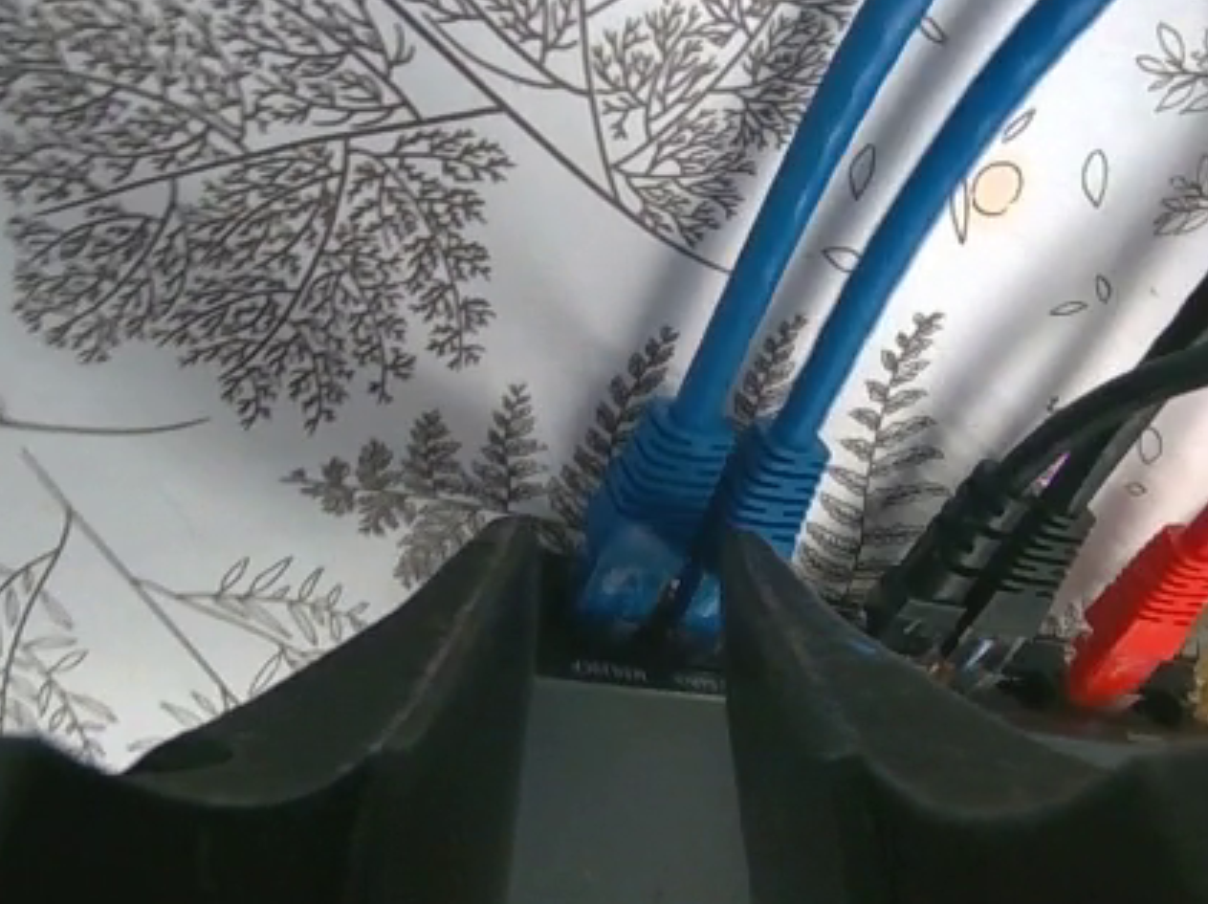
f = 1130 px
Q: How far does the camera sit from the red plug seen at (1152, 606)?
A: 17.4 centimeters
